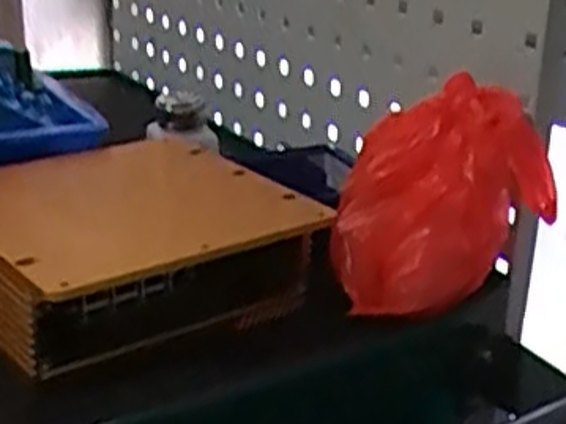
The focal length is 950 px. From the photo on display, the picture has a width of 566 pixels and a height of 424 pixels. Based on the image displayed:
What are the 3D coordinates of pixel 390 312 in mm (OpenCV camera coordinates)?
(63, 59, 559)

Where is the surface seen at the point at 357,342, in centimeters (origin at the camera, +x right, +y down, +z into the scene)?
(4.2, 7.4, 54.3)

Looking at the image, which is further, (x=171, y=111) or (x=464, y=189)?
(x=171, y=111)

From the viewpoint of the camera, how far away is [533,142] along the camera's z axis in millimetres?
532

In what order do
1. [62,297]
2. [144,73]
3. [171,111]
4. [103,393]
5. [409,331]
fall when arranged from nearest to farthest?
1. [62,297]
2. [103,393]
3. [409,331]
4. [171,111]
5. [144,73]

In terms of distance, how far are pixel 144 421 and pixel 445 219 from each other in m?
0.207

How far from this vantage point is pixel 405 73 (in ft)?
2.229

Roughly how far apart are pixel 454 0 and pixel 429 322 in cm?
20.9

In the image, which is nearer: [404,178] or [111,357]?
[111,357]

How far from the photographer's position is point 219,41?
86.5 cm

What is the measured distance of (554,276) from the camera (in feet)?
2.739

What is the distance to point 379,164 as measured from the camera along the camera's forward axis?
576 mm

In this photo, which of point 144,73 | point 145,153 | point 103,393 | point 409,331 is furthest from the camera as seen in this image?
point 144,73

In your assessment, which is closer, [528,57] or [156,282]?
[156,282]

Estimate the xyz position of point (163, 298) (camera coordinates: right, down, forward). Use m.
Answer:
(-0.064, 0.046, 0.509)

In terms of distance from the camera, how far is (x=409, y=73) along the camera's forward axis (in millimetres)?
676

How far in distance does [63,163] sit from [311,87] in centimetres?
22.5

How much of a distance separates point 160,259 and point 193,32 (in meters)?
0.423

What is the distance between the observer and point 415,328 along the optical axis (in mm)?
565

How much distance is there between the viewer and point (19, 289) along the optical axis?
464 mm

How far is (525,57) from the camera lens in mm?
575

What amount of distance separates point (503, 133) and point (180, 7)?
440 mm

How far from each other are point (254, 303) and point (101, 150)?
0.164 m
